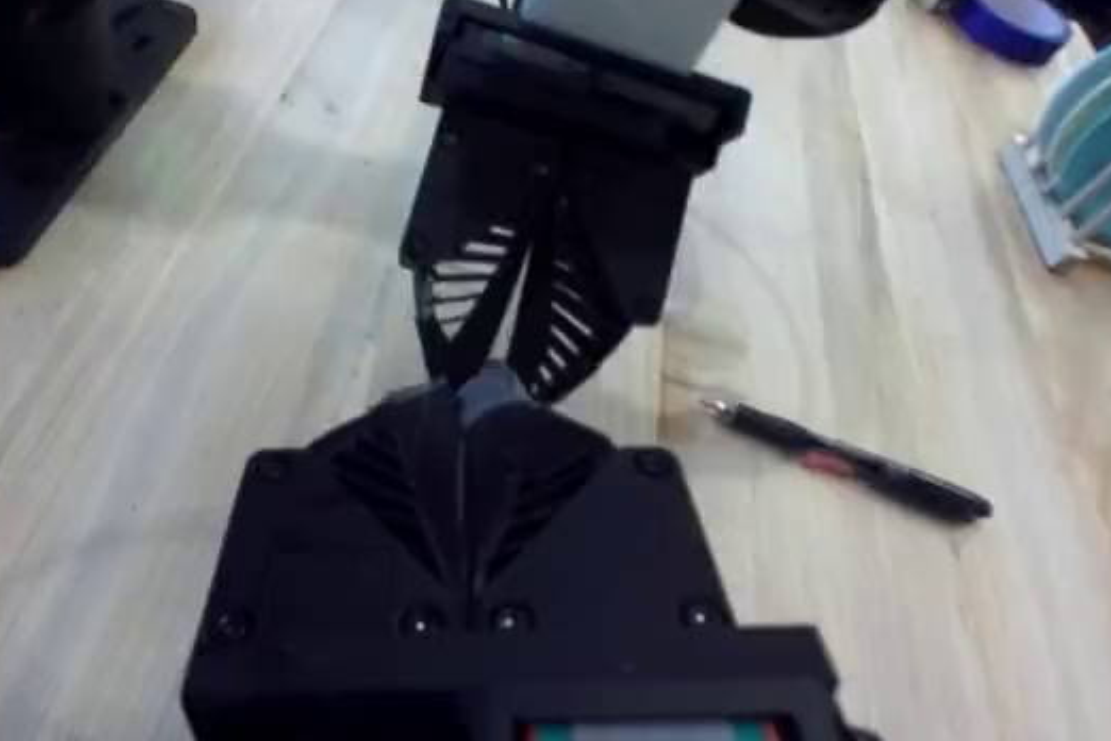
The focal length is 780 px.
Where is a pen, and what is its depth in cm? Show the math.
Position in the image: (824, 454)
Opposite edges: (703, 406), (985, 516)
Size in pixels = √((985 − 703)² + (516 − 406)²) = 303 px
Real size ≈ 13.8 cm
Depth = focal length × real size / size in pixels = 780 × 13.8 / 303 = 35.5 cm
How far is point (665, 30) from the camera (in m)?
0.22
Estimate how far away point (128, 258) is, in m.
0.34
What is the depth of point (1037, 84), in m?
0.66
